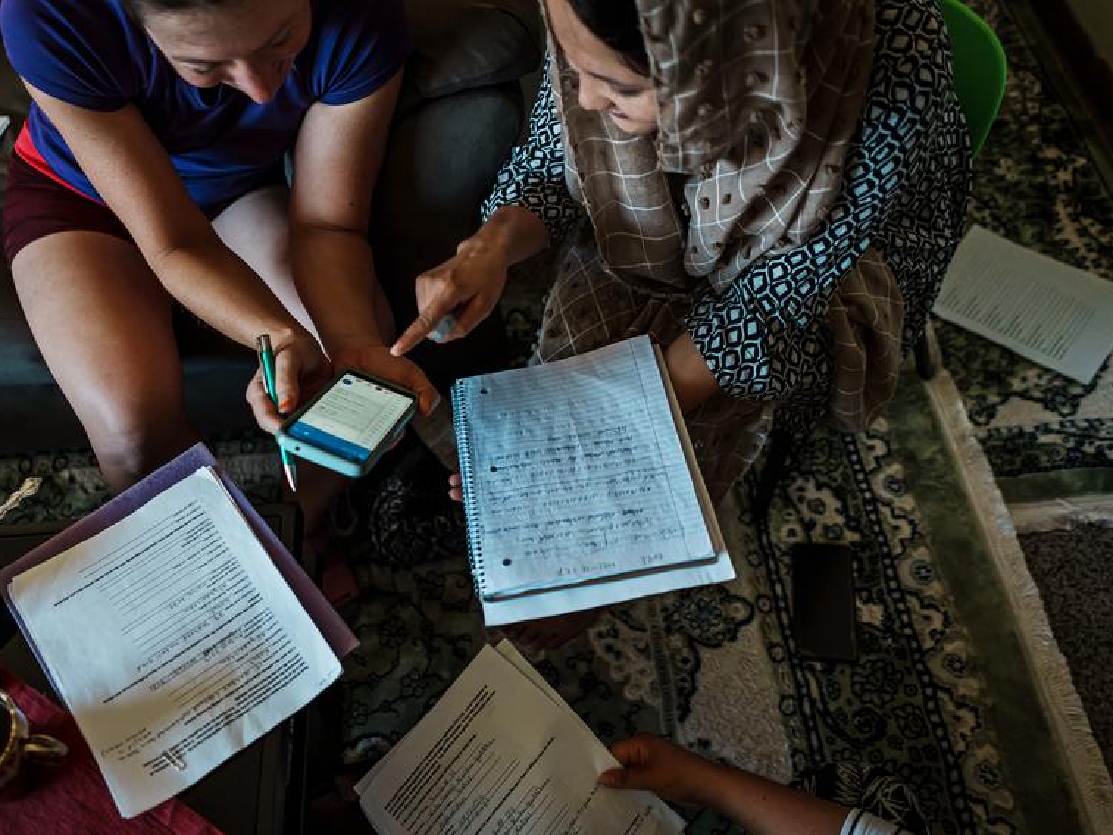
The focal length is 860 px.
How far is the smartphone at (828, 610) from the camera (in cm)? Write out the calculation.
Edges: (824, 543), (823, 661)
True size across the view ≈ 19.4 cm
Apparent size = √((824 - 823)² + (661 - 543)²) = 118 px
Distance = focal length · true size / apparent size = 860 · 19.4 / 118 = 141.4 cm
